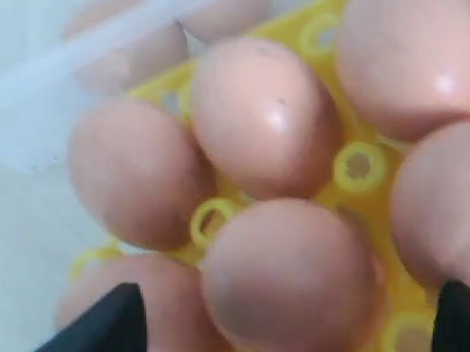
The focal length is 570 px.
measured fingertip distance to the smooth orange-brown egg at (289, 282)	0.010 m
